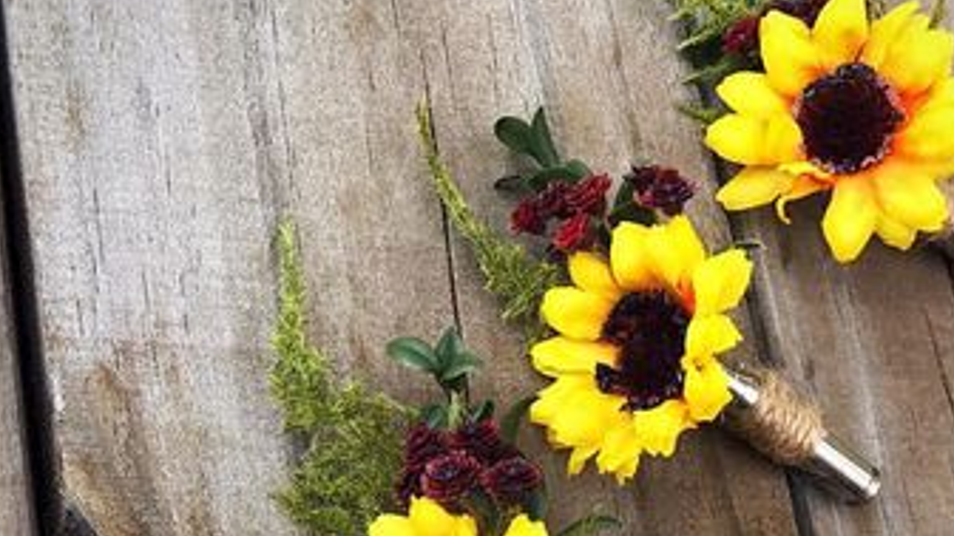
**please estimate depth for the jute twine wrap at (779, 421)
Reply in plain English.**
The jute twine wrap at (779, 421) appears at a camera distance of 521 mm.

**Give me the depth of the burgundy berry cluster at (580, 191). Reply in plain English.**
From the lens, the burgundy berry cluster at (580, 191) is about 515 mm away.

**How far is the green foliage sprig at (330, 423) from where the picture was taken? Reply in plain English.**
By my estimate, the green foliage sprig at (330, 423) is 507 mm from the camera.

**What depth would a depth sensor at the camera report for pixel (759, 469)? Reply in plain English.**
Along the camera's viewing axis, pixel (759, 469) is 535 mm out.

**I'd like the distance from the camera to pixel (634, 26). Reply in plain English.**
In this image, the depth of pixel (634, 26) is roughly 556 mm.

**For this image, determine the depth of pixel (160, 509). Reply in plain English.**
The range from the camera to pixel (160, 509) is 498 mm.

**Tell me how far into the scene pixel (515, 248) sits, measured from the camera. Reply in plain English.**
From the viewpoint of this photo, pixel (515, 248) is 523 mm away.

